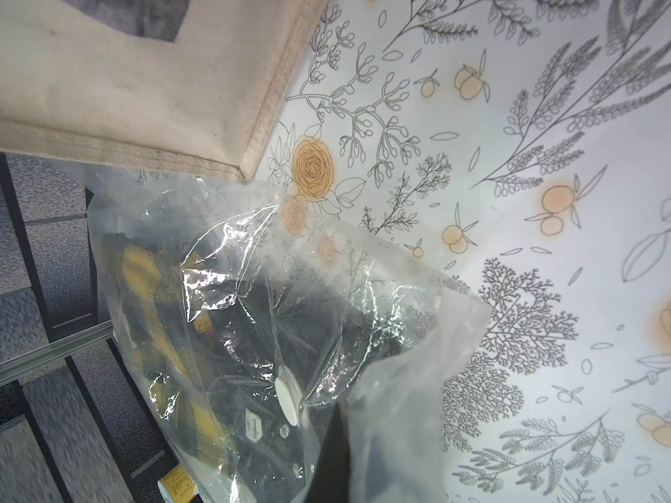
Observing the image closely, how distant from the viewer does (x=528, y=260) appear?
0.436 ft

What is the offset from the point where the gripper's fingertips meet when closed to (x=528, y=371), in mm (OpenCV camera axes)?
(99, 8, 52)

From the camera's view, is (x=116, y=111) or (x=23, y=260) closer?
(x=116, y=111)

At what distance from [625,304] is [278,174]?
0.213 m

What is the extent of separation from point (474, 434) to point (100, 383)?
35.92 inches

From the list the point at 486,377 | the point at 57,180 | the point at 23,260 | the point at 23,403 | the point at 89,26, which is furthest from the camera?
the point at 23,403

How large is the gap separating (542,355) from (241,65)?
219 millimetres

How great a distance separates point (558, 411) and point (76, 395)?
38.15 inches

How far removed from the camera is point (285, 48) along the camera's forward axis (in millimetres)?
177

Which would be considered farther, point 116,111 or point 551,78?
point 116,111

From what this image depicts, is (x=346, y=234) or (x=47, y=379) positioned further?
(x=47, y=379)

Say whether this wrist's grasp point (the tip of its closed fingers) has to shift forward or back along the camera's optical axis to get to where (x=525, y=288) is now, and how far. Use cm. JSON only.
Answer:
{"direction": "forward", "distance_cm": 4.2}

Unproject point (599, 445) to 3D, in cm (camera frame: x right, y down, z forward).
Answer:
(13.1, 9.0, 13.5)

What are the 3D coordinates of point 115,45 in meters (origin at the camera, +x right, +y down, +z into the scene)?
(-0.089, -0.079, 0.118)

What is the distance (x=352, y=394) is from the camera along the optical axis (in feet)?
0.456

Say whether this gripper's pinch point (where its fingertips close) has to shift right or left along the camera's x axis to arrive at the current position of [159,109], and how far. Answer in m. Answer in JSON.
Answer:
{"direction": "left", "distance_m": 0.100}

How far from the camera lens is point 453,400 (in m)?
0.180

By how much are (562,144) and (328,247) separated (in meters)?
0.140

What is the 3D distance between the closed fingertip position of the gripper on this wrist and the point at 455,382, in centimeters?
11.1

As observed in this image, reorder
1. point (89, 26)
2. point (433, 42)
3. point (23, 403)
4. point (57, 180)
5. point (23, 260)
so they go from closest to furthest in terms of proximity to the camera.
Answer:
point (89, 26) → point (433, 42) → point (57, 180) → point (23, 260) → point (23, 403)

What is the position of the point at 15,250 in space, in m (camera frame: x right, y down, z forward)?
(-0.510, -0.002, 0.467)

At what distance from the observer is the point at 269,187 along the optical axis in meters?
0.232

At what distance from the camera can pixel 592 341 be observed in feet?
0.411

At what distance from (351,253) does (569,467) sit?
16.3 cm

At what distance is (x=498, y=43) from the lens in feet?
0.390

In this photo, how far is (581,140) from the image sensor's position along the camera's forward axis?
0.110 meters

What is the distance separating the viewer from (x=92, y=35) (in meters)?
0.112
